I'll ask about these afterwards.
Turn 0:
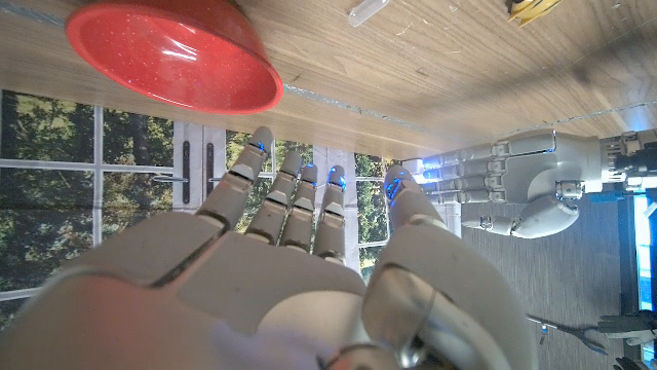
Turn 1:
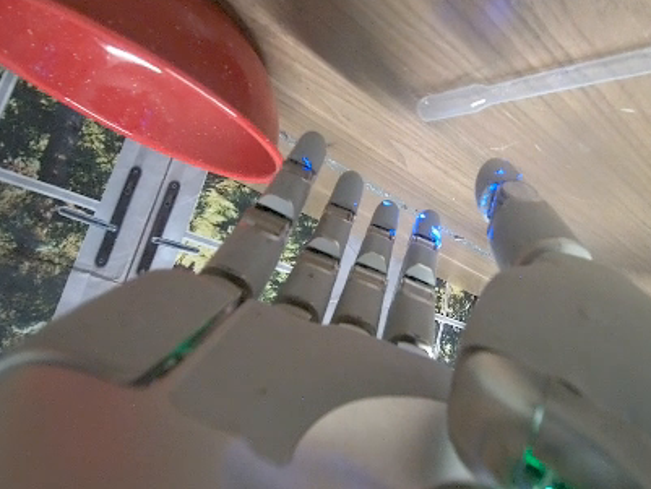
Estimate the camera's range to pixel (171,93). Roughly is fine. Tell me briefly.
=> Around 27 centimeters.
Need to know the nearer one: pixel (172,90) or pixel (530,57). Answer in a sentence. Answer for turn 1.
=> Pixel (530,57) is nearer the lens.
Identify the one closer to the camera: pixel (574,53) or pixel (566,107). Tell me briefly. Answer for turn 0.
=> Going with pixel (574,53).
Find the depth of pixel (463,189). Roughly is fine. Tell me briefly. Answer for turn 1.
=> Depth: 28 centimeters.
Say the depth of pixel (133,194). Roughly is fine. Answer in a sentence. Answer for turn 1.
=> It's roughly 52 centimeters from the lens.
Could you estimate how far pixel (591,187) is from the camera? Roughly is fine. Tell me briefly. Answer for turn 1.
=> Estimated at 20 centimeters.
